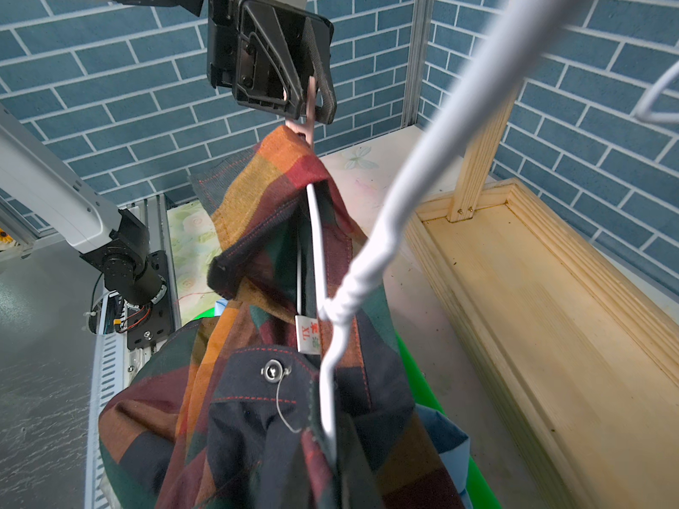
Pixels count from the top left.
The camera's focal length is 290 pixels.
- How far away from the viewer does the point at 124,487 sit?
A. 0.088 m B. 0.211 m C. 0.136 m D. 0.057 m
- B
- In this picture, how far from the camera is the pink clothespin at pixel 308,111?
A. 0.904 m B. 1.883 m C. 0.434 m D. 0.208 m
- D
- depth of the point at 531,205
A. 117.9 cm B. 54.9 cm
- B
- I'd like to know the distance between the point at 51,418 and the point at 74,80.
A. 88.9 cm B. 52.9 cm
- B
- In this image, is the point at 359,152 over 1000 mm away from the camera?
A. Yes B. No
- B
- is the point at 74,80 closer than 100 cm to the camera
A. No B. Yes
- B
